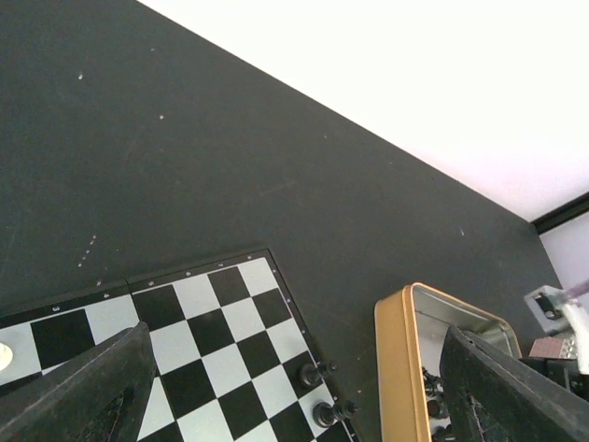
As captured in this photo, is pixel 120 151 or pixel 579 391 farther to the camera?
pixel 120 151

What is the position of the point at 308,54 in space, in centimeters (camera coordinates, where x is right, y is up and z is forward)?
(2.2, 26.3, 57.9)

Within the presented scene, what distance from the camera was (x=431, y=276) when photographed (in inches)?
20.46

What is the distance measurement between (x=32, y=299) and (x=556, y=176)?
92.1 centimetres

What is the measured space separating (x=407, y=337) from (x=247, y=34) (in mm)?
483

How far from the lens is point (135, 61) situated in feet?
1.405

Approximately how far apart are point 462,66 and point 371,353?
1.563ft

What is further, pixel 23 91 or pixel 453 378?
pixel 23 91

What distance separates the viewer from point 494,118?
0.661m

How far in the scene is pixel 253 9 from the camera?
1.735ft

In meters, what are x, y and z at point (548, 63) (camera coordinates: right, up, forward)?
(0.404, 0.251, 0.575)

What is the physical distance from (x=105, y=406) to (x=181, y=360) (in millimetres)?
209

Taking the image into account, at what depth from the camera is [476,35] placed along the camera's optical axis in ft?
1.792

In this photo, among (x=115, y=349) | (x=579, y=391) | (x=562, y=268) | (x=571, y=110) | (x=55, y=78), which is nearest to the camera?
(x=115, y=349)

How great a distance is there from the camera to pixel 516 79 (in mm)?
600

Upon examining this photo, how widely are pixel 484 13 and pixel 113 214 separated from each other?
559 mm

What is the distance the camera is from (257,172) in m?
0.438

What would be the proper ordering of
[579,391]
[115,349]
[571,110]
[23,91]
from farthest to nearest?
[571,110] > [23,91] > [579,391] > [115,349]

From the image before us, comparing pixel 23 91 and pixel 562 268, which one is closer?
pixel 23 91

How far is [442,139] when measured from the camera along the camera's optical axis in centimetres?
70.4

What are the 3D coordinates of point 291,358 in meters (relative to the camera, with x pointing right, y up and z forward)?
(-0.002, -0.119, 0.317)

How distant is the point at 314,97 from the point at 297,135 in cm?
15.2

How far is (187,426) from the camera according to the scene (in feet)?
0.811
